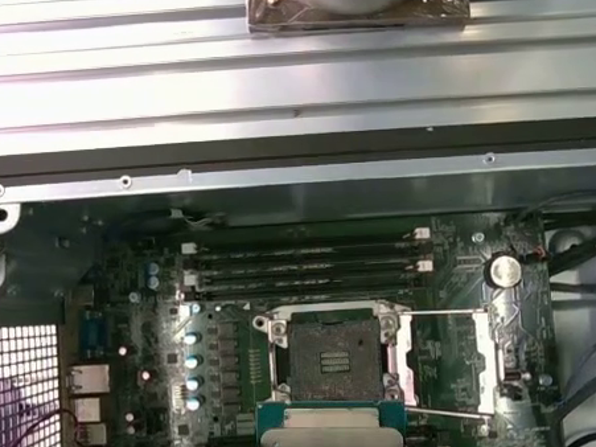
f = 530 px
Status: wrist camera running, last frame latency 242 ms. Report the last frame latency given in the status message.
The last frame latency was 242 ms.

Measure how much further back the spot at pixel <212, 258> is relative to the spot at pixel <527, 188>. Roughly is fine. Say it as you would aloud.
Seven centimetres.

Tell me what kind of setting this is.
It is the inside of an open computer case, seen from above.

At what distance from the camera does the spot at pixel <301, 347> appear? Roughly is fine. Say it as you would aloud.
Thirty-three centimetres.

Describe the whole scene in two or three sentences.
A computer motherboard sits inside an open metal case, with an exposed processor socket near the bottom centre and a row of long dark memory slots above it. A round silver battery and some dark cables are on the right, and connectors and a perforated panel are on the left. Ridged, shiny metal fills the top of the view, with part of a copper-coloured object at the upper edge.

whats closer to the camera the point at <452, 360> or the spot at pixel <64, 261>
The spot at pixel <64, 261>.

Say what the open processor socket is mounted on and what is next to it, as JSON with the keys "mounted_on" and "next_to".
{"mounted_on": "green circuit board", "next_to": "open metal frame"}

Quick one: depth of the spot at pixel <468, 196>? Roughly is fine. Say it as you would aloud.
Thirty centimetres.

